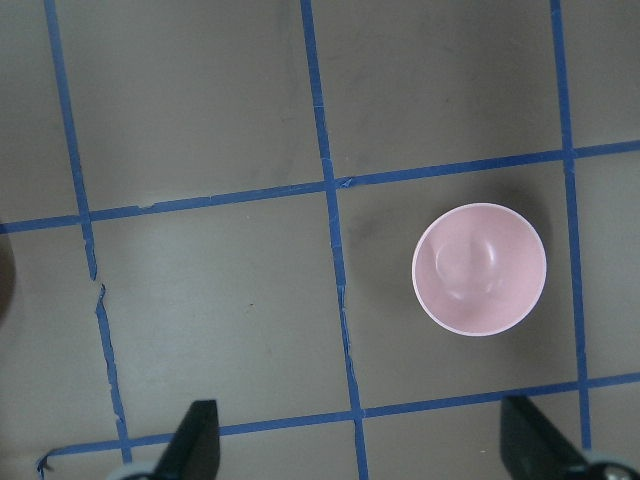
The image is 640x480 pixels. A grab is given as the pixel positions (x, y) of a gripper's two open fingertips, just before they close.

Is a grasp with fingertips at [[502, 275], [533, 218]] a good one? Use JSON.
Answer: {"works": false, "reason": "slips"}

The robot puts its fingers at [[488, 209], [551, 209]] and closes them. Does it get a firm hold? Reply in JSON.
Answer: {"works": false, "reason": "finger_hits_object"}

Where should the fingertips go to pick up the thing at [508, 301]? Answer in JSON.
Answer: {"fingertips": [[478, 243], [502, 197]]}

